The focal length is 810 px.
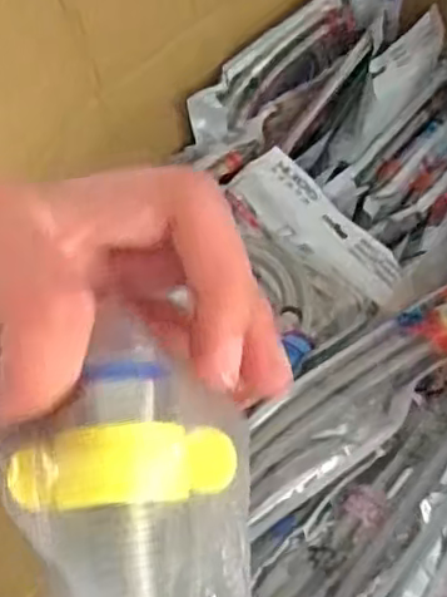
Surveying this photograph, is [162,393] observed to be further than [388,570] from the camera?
No

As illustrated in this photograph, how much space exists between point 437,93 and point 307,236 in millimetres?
250

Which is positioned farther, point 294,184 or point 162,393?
point 294,184

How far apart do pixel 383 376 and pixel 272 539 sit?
0.144 m

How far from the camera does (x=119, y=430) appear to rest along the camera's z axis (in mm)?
167

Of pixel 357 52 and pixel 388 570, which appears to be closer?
pixel 388 570

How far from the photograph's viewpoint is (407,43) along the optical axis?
806 mm

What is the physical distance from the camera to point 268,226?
69.0 centimetres

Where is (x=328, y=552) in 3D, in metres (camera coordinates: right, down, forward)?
(0.068, 0.163, 0.516)

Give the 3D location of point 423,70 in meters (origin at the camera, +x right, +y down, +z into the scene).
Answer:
(0.204, -0.230, 0.814)

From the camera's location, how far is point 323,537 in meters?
0.522

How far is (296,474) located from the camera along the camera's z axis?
1.773ft

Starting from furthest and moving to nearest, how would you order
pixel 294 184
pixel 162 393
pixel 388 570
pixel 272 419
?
1. pixel 294 184
2. pixel 272 419
3. pixel 388 570
4. pixel 162 393

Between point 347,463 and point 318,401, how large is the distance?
0.053m

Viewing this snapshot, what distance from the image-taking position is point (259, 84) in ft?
2.453

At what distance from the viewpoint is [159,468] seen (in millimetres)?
169

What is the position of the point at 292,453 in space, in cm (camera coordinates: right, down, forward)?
(4.9, 10.8, 56.0)

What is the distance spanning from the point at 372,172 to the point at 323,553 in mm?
392

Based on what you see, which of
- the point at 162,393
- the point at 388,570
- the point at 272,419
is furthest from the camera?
the point at 272,419

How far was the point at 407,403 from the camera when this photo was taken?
1.905 feet

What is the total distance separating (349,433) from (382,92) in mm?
381

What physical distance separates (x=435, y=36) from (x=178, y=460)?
736 millimetres

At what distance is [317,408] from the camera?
0.577 metres
